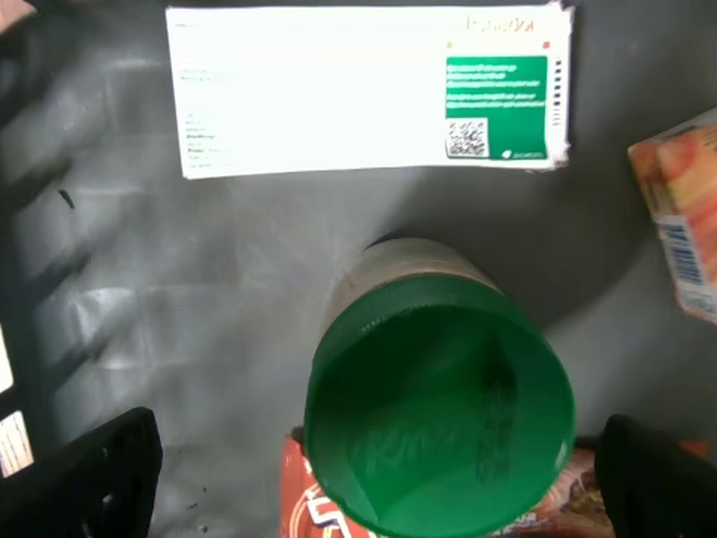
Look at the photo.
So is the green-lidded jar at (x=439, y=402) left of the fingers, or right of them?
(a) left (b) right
(b) right
